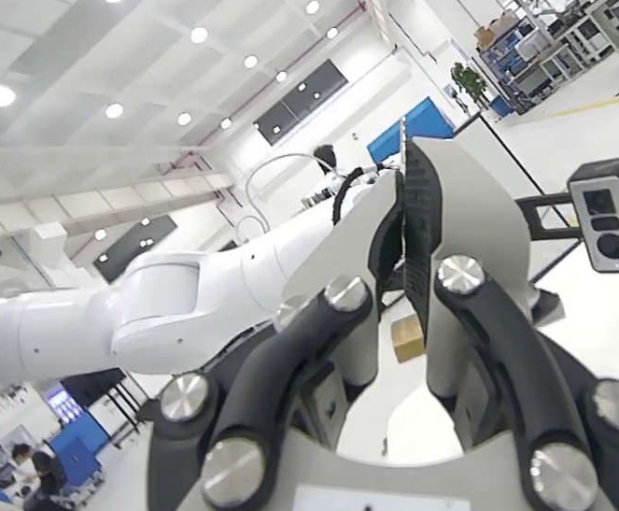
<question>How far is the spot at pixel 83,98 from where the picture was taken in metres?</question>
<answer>About 4.54 m.</answer>
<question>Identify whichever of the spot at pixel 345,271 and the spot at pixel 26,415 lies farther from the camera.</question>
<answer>The spot at pixel 26,415.</answer>
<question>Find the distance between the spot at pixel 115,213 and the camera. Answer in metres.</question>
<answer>About 6.19 m.</answer>
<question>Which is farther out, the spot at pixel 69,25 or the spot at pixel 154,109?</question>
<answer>The spot at pixel 154,109.</answer>
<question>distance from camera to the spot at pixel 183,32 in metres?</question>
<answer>About 4.51 m.</answer>
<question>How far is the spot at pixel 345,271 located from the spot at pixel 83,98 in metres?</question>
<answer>About 5.21 m.</answer>
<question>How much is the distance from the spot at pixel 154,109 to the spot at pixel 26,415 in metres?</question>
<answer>About 3.54 m.</answer>
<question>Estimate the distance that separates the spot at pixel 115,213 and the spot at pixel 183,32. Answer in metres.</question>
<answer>About 2.69 m.</answer>
